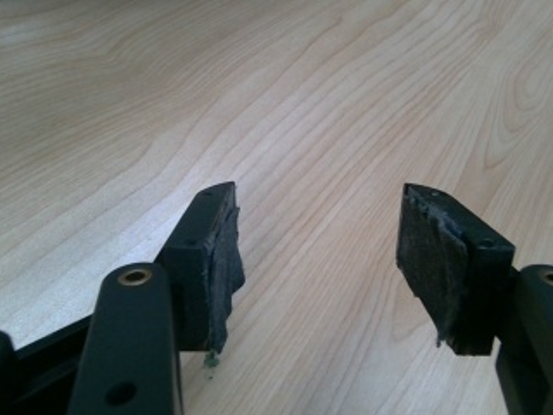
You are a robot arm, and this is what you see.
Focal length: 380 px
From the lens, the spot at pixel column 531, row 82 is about 28.2 cm away.
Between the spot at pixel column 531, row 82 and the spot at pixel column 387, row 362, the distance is 25.6 cm.
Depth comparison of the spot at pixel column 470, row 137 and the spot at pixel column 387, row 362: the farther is the spot at pixel column 470, row 137.
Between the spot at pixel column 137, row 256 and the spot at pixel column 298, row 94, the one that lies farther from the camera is the spot at pixel column 298, row 94.
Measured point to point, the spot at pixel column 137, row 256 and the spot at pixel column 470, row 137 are 20.3 cm apart.
